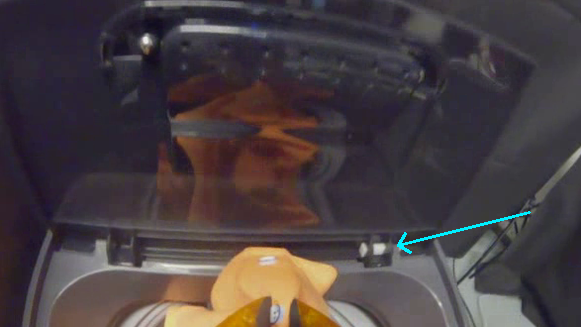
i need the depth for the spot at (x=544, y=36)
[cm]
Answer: approximately 35 cm
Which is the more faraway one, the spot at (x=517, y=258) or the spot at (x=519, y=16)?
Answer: the spot at (x=517, y=258)
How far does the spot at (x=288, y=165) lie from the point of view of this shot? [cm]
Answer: approximately 21 cm
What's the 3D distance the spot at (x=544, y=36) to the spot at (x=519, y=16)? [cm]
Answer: approximately 8 cm
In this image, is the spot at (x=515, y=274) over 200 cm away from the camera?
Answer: no
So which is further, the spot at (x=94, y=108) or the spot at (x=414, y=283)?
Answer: the spot at (x=414, y=283)
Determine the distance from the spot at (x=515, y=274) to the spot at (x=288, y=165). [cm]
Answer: approximately 132 cm
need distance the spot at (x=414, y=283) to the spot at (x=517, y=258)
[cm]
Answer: approximately 105 cm
